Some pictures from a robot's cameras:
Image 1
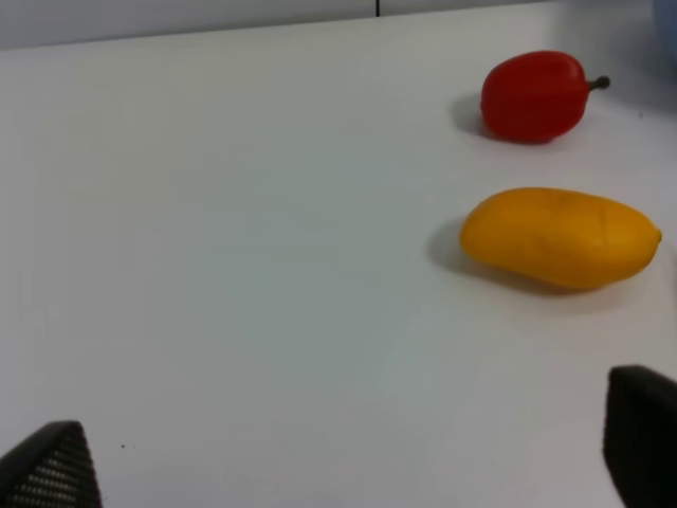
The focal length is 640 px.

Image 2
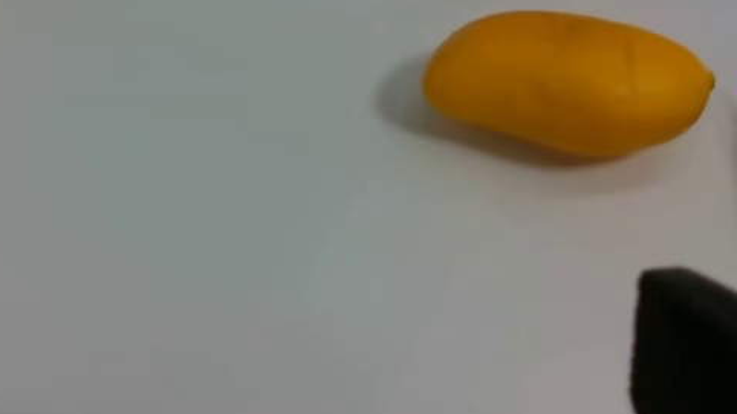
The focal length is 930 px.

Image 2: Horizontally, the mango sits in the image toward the right.
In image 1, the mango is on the right.
